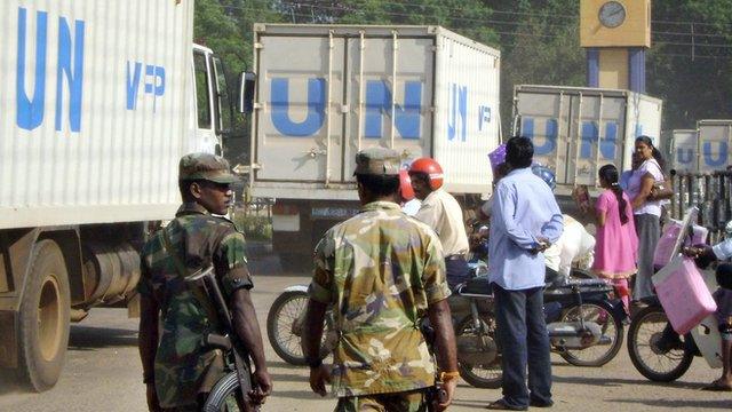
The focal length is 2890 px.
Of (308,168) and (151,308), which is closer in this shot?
(151,308)

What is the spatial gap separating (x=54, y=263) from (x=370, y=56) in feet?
63.4

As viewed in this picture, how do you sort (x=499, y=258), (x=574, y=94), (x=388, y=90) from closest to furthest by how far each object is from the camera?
(x=499, y=258)
(x=388, y=90)
(x=574, y=94)

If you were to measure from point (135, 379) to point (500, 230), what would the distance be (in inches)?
160

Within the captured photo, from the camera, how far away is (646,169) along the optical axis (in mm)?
29469

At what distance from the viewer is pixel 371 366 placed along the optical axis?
10.2 metres

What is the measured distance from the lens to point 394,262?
10.3 meters

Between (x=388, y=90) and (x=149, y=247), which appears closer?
(x=149, y=247)

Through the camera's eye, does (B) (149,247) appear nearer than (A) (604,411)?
Yes

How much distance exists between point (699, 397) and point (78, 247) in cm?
475

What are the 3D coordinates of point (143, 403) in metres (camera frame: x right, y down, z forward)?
(-1.45, 1.28, 18.83)

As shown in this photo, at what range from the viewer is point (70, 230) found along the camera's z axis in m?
21.1

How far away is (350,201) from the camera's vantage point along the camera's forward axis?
130 ft

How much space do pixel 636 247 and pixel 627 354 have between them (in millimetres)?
3777

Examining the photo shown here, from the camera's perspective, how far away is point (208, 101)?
31.7m

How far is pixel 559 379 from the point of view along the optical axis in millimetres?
21453

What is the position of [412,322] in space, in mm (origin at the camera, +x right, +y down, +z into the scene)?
(167, 418, 10422)

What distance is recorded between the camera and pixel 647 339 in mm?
21109

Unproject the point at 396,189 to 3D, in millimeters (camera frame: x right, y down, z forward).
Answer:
(112, -61, 10641)

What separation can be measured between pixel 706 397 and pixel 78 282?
193 inches

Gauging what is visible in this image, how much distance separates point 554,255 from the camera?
21359mm

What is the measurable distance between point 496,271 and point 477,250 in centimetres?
494

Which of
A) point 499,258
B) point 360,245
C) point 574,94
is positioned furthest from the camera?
point 574,94
